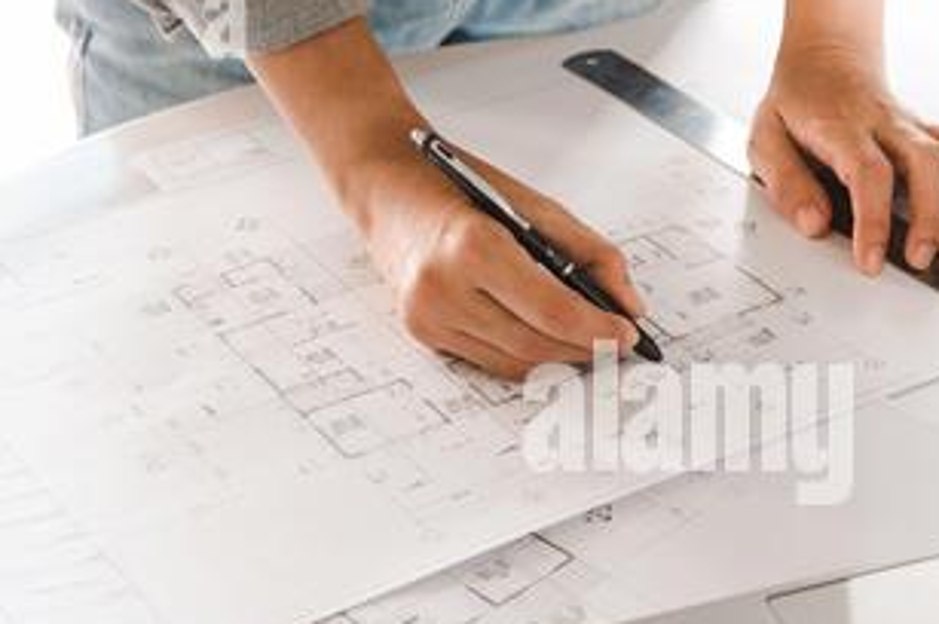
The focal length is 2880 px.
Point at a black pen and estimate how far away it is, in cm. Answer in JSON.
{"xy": [524, 234], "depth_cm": 109.0}
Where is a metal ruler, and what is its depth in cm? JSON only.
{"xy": [735, 160], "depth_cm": 121.4}
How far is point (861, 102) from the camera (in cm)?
120.4
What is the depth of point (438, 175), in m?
1.134
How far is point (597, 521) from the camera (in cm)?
101.3
